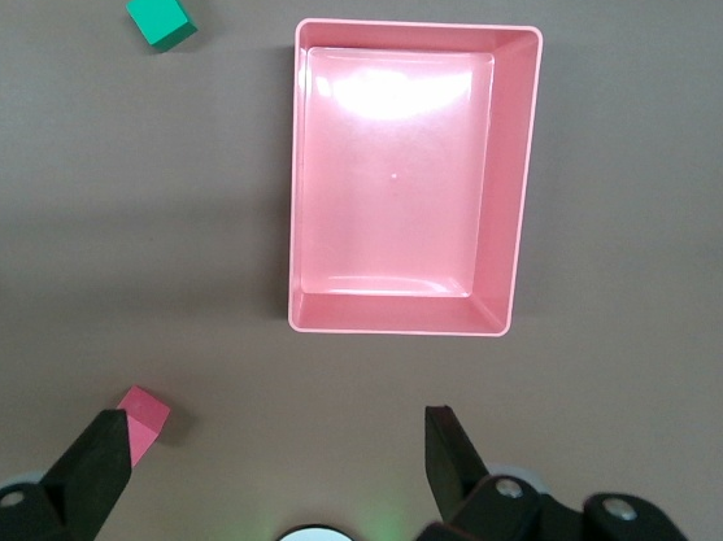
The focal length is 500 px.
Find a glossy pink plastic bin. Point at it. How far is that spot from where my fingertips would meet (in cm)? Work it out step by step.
Where the fingertips would meet: at (277, 414), depth ~ 16.4 cm
Glossy pink plastic bin: at (413, 113), depth ~ 58.8 cm
Forward = object depth - fingertip depth = 58.8 - 16.4 = 42.4 cm
Right of the fingertips ~ 13.1 cm
Down from the fingertips ~ -19.8 cm
Distance = sqrt(forward**2 + right**2 + down**2) = sqrt(42.4**2 + 13.1**2 + (-19.8)**2) = 48.6 cm
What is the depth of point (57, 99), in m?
0.589
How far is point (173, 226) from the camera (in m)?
0.621
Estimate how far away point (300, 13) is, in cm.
56.9
